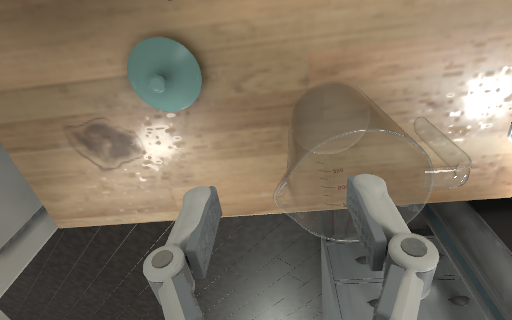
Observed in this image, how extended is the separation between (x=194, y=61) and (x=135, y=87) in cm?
7.8

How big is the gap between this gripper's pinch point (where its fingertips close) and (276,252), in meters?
1.832

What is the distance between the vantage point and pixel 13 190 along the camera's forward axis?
1.665ft

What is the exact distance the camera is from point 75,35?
1.074 ft

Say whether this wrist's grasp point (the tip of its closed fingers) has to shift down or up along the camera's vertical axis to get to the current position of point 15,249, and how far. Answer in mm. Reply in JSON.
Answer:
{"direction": "down", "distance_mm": 135}

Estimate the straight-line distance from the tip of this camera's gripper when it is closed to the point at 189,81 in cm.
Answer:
25.5

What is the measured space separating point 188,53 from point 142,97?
80 mm

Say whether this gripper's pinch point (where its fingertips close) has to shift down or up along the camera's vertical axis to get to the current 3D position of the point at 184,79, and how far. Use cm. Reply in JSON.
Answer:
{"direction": "up", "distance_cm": 10.8}

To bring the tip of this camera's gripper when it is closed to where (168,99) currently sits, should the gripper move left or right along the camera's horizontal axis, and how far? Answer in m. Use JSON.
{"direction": "left", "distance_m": 0.112}

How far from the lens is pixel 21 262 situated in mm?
510

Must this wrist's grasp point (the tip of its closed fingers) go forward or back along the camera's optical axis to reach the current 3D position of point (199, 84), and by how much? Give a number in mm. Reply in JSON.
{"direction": "forward", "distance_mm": 222}

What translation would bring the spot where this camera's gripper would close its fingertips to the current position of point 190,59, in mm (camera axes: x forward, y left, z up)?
(206, 83, 129)

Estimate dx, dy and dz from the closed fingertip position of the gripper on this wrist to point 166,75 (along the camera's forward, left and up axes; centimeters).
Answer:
(20.6, 10.9, 11.1)

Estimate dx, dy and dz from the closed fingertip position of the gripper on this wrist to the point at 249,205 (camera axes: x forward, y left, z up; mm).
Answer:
(333, 20, -52)

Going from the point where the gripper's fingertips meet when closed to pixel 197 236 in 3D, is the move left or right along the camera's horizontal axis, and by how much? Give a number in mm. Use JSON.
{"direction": "left", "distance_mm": 30}

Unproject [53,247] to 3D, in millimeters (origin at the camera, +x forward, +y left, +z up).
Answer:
(1922, 1323, -572)

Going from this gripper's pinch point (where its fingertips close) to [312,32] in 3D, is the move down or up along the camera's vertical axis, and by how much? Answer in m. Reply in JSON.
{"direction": "up", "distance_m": 0.155}

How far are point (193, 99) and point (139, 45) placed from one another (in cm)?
8.0

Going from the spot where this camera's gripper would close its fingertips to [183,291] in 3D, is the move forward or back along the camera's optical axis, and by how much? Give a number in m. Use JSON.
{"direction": "back", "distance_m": 0.036}

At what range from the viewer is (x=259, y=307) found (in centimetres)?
219.2
